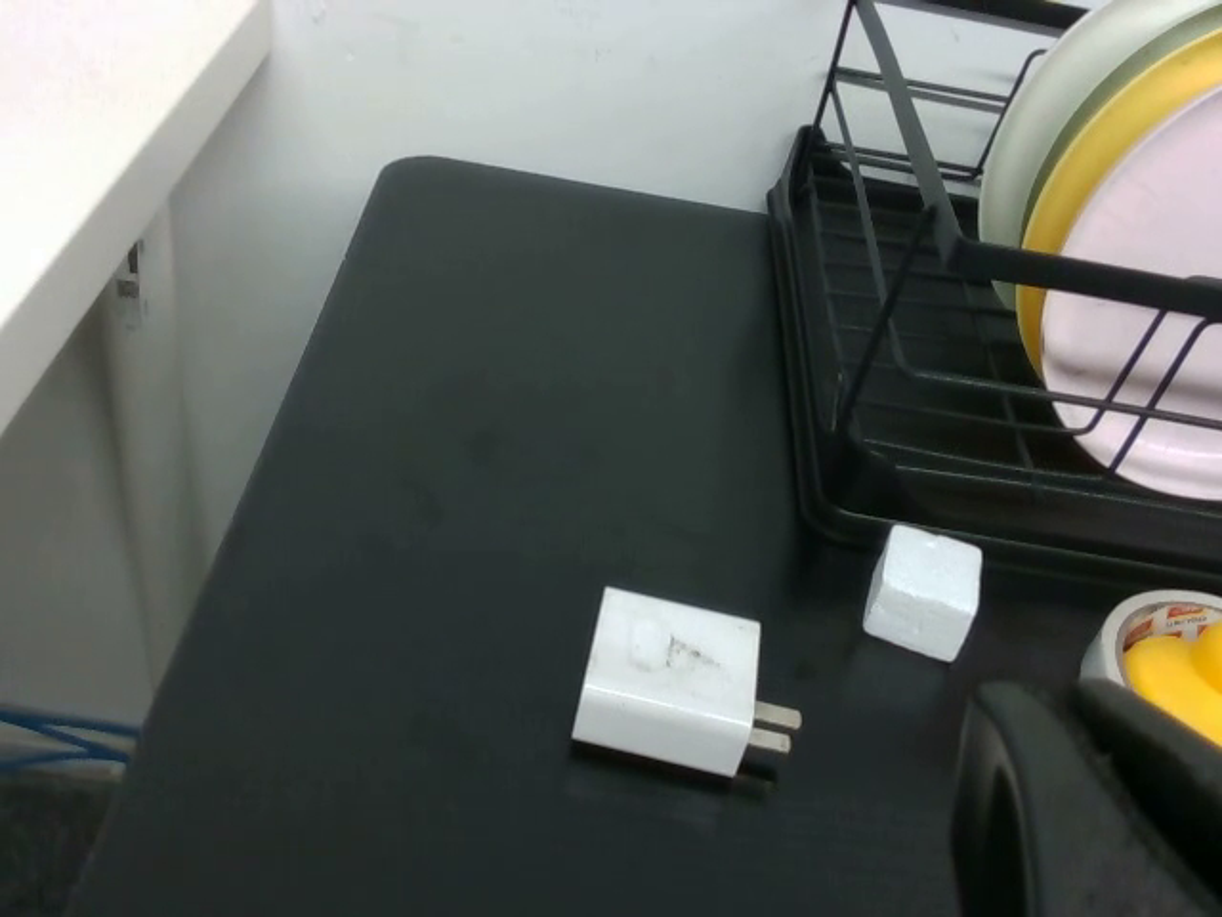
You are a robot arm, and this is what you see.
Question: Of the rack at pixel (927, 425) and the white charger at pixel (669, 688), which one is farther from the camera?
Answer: the rack

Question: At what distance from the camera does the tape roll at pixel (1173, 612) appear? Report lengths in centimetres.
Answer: around 43.5 centimetres

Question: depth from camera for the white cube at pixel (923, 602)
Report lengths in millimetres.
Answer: around 409 millimetres

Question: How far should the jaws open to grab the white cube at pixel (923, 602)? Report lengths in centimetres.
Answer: around 3.7 centimetres

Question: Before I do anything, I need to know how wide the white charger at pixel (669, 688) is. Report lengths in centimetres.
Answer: around 5.0 centimetres

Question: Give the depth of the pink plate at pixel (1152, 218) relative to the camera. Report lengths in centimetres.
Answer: around 45.9 centimetres

